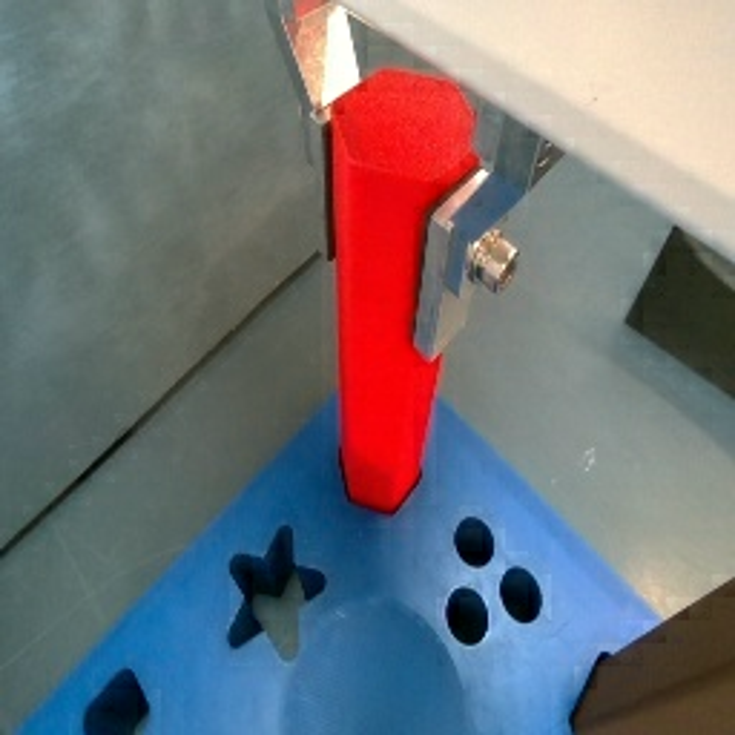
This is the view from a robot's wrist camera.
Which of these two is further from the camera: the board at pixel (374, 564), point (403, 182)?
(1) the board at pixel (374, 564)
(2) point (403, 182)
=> (1)
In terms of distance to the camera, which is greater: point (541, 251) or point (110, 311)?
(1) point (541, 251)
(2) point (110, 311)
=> (1)
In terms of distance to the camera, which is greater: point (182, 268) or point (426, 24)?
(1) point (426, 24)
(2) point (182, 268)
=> (2)
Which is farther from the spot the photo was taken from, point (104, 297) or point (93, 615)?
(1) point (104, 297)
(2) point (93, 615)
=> (1)
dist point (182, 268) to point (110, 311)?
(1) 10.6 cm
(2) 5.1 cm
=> (2)
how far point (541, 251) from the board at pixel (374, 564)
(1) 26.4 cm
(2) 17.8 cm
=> (1)
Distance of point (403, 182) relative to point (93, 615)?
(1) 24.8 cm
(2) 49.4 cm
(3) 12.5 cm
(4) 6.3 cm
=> (1)
